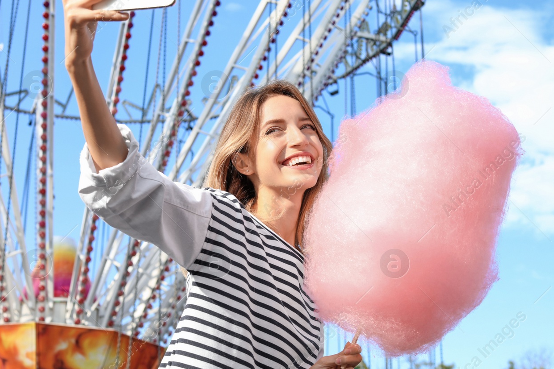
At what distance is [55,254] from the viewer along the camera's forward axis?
735cm

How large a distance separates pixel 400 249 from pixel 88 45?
90cm

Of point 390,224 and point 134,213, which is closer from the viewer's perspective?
point 134,213

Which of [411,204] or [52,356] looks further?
[52,356]

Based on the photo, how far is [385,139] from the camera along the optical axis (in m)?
1.67

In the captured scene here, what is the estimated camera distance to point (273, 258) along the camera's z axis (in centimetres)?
148

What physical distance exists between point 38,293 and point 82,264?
19.9 inches

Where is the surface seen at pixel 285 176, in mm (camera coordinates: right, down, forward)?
(22, -23, 1579)

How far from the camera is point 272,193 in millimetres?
1624

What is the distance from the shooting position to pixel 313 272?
1.55 meters

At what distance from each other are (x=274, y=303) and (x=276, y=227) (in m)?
0.26

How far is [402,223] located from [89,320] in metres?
5.71

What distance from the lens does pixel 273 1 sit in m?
6.87

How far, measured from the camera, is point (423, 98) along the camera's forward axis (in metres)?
1.70

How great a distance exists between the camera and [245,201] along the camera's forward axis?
171 centimetres

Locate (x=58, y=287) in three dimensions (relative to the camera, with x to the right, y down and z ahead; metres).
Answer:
(-2.50, 1.18, 6.98)

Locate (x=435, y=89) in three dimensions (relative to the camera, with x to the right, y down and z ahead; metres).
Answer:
(0.47, -0.28, 1.72)

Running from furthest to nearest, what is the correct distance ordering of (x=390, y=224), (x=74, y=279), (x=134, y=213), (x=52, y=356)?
(x=74, y=279), (x=52, y=356), (x=390, y=224), (x=134, y=213)

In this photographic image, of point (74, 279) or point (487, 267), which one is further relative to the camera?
point (74, 279)

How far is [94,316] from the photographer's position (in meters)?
6.64

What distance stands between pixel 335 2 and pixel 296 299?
24.8 ft

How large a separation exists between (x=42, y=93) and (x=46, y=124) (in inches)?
13.5

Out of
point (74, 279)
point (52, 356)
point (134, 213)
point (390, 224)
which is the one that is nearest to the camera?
point (134, 213)
